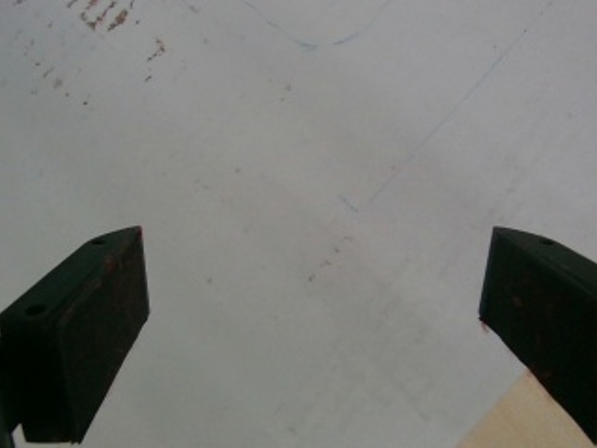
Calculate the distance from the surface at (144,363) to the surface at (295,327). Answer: 89 mm
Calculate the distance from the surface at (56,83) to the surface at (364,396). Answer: 263 mm
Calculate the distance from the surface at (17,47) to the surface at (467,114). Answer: 282 mm
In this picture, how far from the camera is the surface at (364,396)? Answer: 225 mm
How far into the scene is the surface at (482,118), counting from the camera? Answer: 242 mm
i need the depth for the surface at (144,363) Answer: 226 mm
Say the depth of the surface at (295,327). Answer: 228 mm
